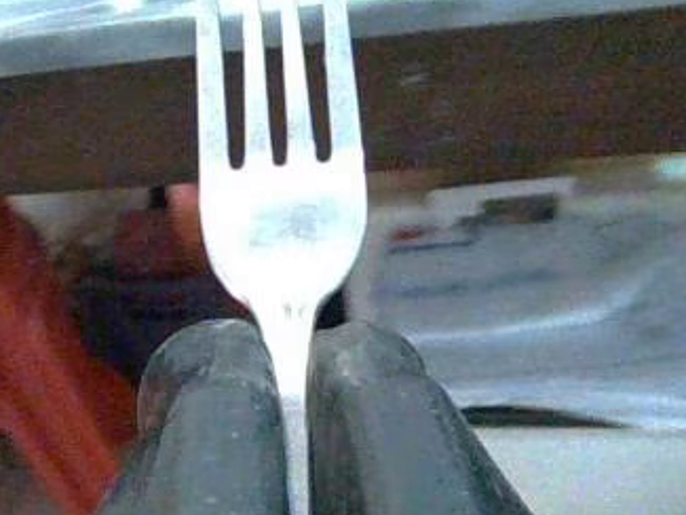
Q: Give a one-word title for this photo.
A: Fork
Q: Compute the depth of the spot at pixel (602, 20) in camera coordinates. In inches, please.
A: 11.4 inches.
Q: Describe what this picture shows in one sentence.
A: A silver metal fork is held upright between two dark gripper fingers, with a blurry, cluttered background behind it.
Q: Depth of the spot at pixel (418, 442) from the viewer? In inches, please.
A: 2.8 inches.
Q: So how far away from us is the slim silver metal fork at pixel (260, 136) in this picture? In inches, please.
A: Looks like 4.6 inches.
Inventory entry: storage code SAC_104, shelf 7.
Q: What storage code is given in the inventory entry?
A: The storage code is SAC_104.
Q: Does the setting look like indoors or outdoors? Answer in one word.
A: Indoors
